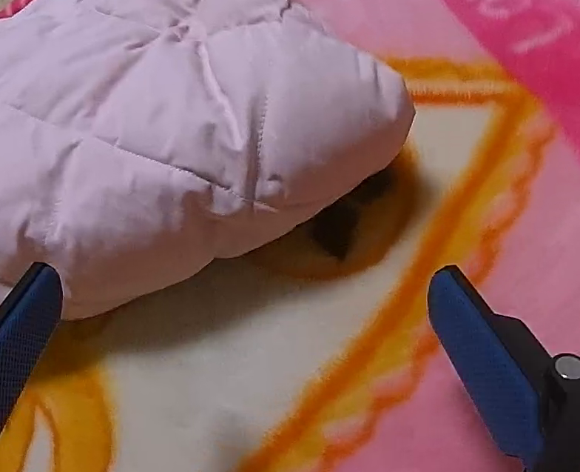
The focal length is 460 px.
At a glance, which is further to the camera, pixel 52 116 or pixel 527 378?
pixel 52 116

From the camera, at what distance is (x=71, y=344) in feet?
0.731

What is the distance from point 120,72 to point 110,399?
0.505 feet

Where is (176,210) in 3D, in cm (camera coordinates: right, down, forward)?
(-4.0, -0.9, 15.6)

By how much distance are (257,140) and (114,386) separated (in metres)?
0.141

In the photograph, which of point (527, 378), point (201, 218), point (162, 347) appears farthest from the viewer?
point (162, 347)

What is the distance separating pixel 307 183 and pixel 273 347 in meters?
0.075

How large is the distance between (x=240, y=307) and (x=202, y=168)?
7.9 centimetres

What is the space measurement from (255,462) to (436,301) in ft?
0.339

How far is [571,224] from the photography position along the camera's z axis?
0.167 m

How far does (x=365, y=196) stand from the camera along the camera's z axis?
0.694ft

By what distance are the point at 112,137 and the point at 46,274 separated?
73 mm

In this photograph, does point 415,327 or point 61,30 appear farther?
point 61,30

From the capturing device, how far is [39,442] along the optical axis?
19.6 centimetres

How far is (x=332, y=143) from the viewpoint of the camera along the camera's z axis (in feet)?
0.521

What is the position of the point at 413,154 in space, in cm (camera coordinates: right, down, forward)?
(6.0, -3.7, 21.1)

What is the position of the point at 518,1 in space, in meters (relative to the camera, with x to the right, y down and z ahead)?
(0.152, -0.140, 0.237)

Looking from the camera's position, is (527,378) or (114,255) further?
(114,255)

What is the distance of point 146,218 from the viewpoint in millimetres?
156

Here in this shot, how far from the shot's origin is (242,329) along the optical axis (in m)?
0.202

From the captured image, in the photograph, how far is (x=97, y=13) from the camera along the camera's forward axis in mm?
206

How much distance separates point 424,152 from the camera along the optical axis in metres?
0.209

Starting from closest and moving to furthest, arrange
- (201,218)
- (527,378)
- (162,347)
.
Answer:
(527,378) → (201,218) → (162,347)
